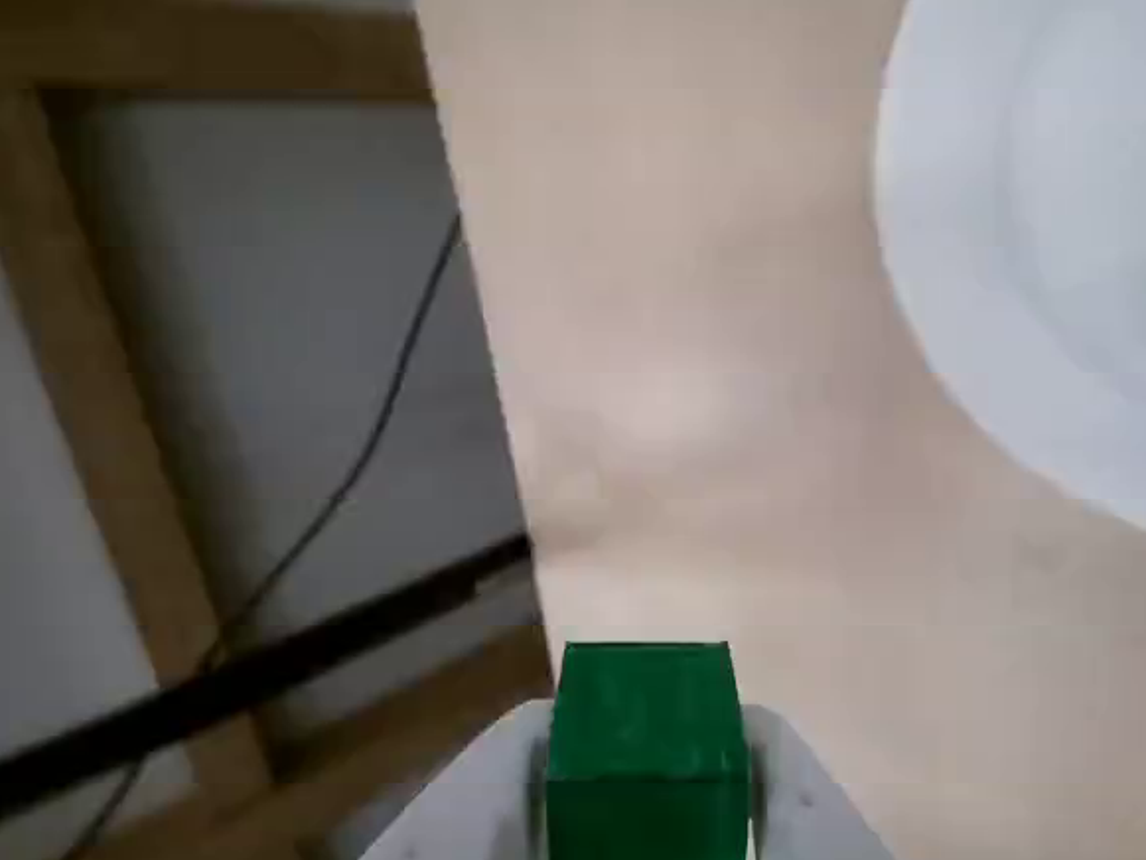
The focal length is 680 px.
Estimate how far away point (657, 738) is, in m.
0.10
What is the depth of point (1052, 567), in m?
0.20
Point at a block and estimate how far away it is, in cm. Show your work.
Position in the image: (645, 789)
Endpoints: (547, 776), (748, 776)
Apparent size = 748 - 547 = 201 px
True size ≈ 2.7 cm
Depth = focal length * true size / apparent size = 680 * 2.7 / 201 = 9.1 cm
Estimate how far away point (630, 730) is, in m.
0.10
